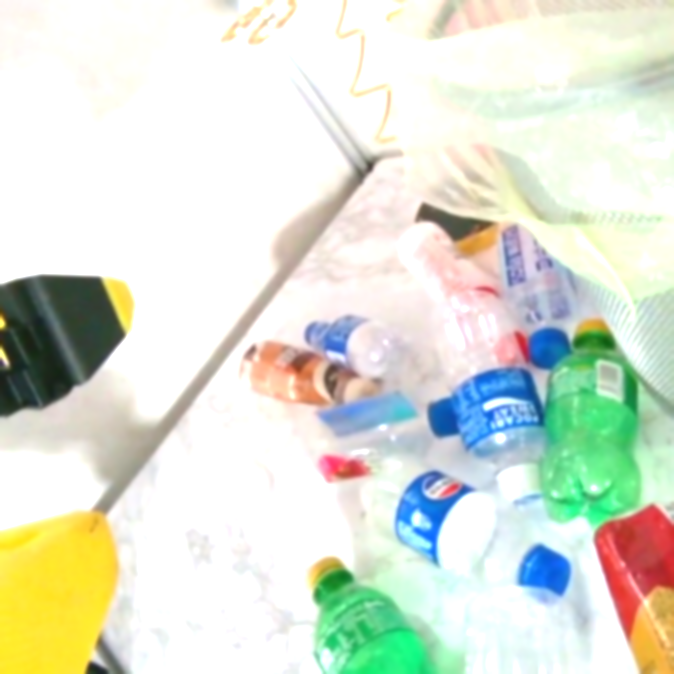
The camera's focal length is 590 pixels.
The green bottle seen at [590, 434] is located 0.299 meters from the end effector's fingertips.
